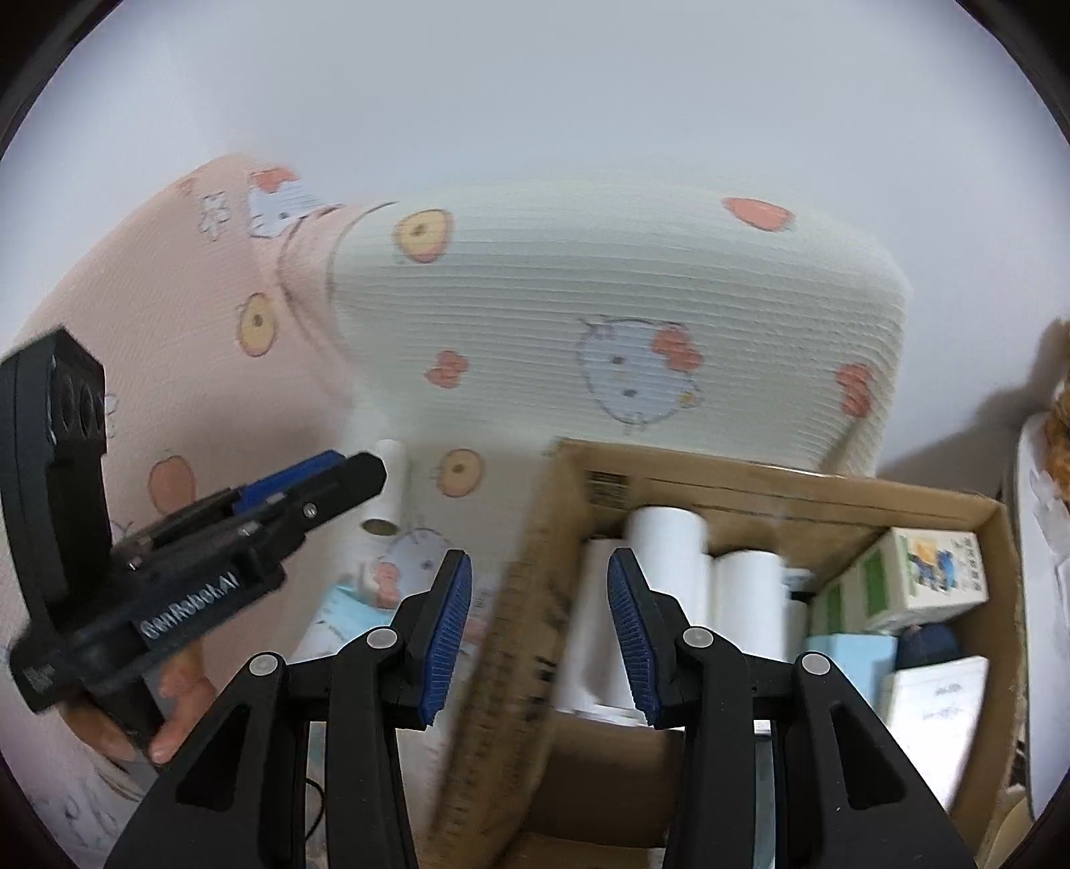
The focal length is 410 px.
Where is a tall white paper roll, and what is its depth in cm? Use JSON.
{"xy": [380, 517], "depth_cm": 38.3}
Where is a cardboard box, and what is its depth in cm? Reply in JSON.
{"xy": [603, 765], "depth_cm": 22.6}
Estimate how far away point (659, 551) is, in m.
0.181
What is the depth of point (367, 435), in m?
0.431
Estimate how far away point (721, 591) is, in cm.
19.0
